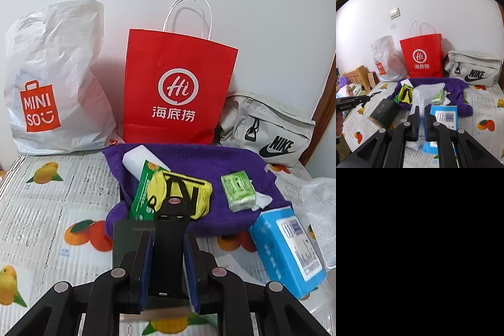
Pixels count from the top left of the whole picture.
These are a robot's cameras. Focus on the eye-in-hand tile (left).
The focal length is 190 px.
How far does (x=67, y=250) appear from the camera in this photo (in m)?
0.226

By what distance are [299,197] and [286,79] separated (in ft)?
1.295

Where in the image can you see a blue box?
(285, 249)

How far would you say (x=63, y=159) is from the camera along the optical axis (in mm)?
370

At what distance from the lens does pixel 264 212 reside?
0.274 m

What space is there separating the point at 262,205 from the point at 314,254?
0.144 metres

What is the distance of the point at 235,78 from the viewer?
1.610 ft

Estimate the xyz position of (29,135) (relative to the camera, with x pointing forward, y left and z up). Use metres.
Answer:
(0.312, 0.290, 0.077)

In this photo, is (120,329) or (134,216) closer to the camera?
(120,329)

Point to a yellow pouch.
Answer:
(183, 194)

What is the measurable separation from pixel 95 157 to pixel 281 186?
47.5 cm

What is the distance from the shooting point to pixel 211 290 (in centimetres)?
6.4

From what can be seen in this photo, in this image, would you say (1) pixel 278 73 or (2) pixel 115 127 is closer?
(2) pixel 115 127

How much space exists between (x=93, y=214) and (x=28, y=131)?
0.228 metres

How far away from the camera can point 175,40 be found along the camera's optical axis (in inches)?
12.23

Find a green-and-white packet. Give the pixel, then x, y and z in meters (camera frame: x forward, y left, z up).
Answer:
(145, 188), at (0.302, 0.038, -0.033)

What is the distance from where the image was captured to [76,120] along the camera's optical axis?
0.320m

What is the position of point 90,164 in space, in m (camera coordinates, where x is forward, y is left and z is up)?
(0.372, 0.163, 0.009)

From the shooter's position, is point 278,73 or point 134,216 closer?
point 134,216

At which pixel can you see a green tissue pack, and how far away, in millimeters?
(237, 194), 329 millimeters

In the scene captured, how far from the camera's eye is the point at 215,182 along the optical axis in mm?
391
